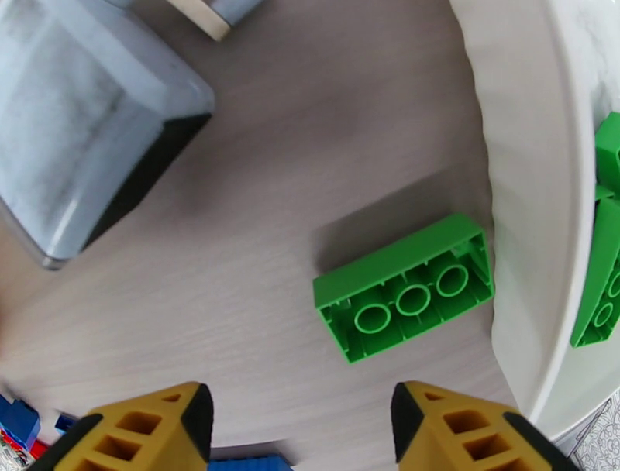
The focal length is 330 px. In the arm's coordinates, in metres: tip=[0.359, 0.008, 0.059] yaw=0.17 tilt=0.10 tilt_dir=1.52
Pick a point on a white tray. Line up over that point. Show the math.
White tray: at (527, 155)
Going straight down, the gripper lands at: (310, 318)
Error right in the picture ≈ 0.059 m
Error up in the picture ≈ 0.074 m
Picture right, in the arm's axes = (cos(yaw), sin(yaw)) = (cos(0.17), sin(0.17)) = (0.986, 0.169)
Picture up, in the arm's axes = (-sin(yaw), cos(yaw)) = (-0.169, 0.986)
Move = error right × picture right + error up × picture up = 0.059 × (0.986, 0.169) + 0.074 × (-0.169, 0.986) = (0.046, 0.083) m
New position = tip + move = (0.359, 0.008) + (0.046, 0.083) = (0.405, 0.091) m
Length of the move = √(0.046² + 0.083²) = 0.095 m
Lined up before the move (within 0.02 m)? 0.095 ≥ 0.02, so no
